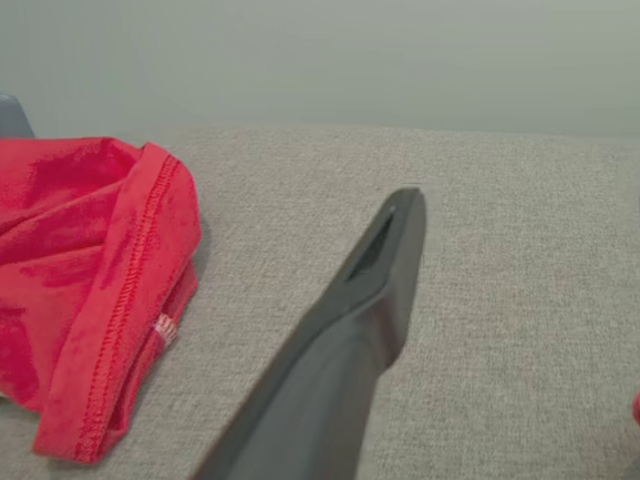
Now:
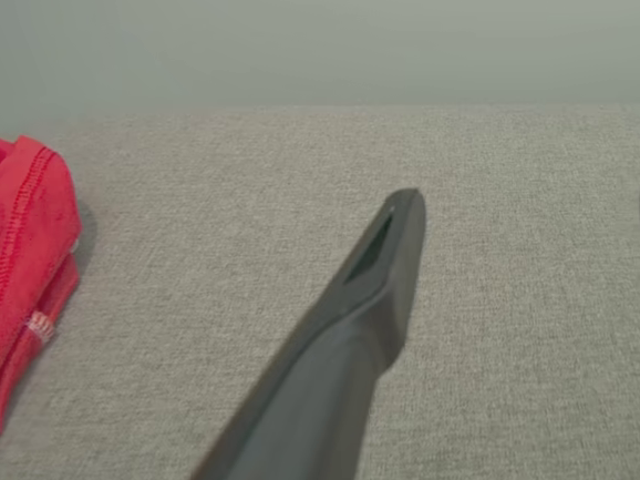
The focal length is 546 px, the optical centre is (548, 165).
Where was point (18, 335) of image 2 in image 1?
[146, 336]
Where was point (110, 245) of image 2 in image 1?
[224, 253]
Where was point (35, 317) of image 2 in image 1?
[162, 319]
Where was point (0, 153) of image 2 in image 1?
[129, 158]
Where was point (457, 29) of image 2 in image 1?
[533, 59]
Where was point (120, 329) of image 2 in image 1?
[237, 337]
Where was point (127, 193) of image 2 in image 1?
[238, 203]
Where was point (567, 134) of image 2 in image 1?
out of view
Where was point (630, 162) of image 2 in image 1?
out of view
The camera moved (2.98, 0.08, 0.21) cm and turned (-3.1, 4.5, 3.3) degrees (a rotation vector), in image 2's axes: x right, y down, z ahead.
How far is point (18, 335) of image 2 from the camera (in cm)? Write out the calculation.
In image 1: (146, 336)
Lens distortion: too large to triangulate
Depth ≈ 18.9 cm
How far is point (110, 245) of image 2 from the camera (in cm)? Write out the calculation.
In image 1: (224, 253)
Lens distortion: too large to triangulate
Depth ≈ 24.6 cm
